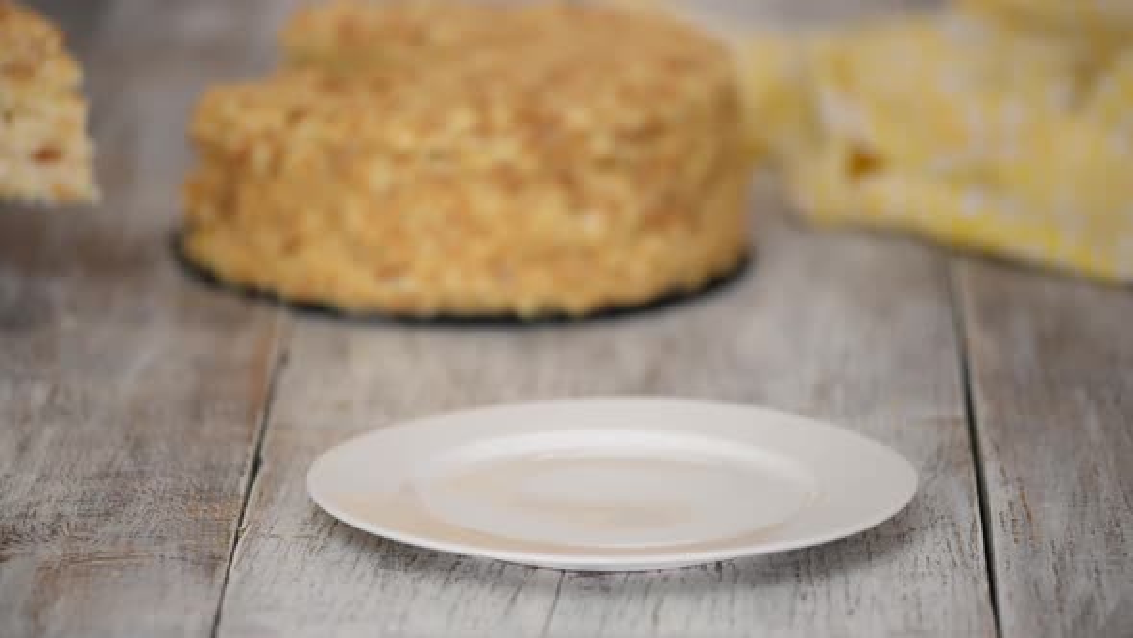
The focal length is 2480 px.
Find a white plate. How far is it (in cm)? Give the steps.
Position in the image: (613, 485)
Opposite edges: (308, 485), (913, 485)
Size in the image = 913 - 308 = 605 px
Real size ≈ 19.8 cm
Depth = focal length × real size / size in the image = 2480 × 19.8 / 605 = 81.2 cm
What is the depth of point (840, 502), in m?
0.79
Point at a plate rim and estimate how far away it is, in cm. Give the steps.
Position in the image: (611, 558)
Opposite edges: (312, 494), (911, 494)
Size in the image = 911 - 312 = 599 px
Real size ≈ 18.1 cm
Depth = focal length × real size / size in the image = 2480 × 18.1 / 599 = 74.9 cm
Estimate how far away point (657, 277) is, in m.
1.07
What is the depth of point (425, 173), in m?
1.03
